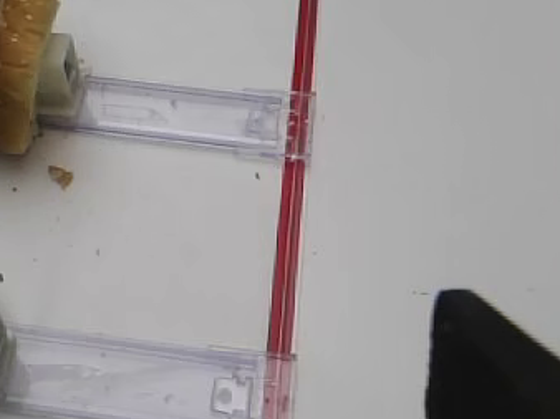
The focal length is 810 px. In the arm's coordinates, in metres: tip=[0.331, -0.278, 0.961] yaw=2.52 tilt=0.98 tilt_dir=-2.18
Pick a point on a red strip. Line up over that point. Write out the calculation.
Red strip: pixel (289, 235)
Where the gripper would land: below the picture
Gap right in the picture ≈ 0.034 m
Gap up in the picture ≈ 0.125 m
Picture right, in the arm's axes = (cos(yaw), sin(yaw)) = (cos(2.52), sin(2.52)) = (-0.813, 0.582)
Picture up, in the arm's axes = (-sin(yaw), cos(yaw)) = (-0.582, -0.813)
Move = gap right × picture right + gap up × picture up = 0.034 × (-0.813, 0.582) + 0.125 × (-0.582, -0.813) = (-0.100, -0.082) m
Target = tip + move = (0.331, -0.278) + (-0.100, -0.082) = (0.231, -0.360) m
Distance to move = √((-0.100)² + (-0.082)²) = 0.129 m
Lined up before the move (within 0.02 m)? 0.129 ≥ 0.02, so no
